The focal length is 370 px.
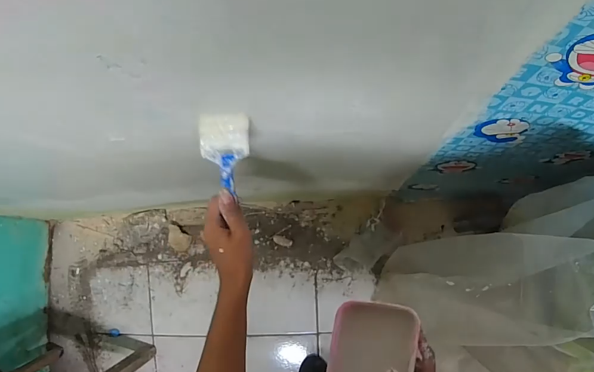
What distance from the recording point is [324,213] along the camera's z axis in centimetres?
124.3

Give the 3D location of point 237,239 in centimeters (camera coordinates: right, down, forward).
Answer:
(-8.0, 7.1, 48.6)

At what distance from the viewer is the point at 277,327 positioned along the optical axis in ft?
3.931

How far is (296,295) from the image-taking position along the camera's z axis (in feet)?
3.945

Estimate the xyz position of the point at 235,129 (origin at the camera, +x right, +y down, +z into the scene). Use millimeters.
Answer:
(-77, -74, 464)

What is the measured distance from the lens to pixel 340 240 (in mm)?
1216

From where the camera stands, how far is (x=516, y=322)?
1.249ft

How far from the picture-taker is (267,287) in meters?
1.224

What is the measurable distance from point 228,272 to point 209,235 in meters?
0.058

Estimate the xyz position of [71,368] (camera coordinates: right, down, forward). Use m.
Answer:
(-0.975, 0.758, 1.225)

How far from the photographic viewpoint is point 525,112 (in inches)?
16.52

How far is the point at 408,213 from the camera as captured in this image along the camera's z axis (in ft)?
3.951

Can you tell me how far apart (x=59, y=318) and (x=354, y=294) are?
121.8 centimetres

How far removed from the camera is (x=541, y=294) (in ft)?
1.126
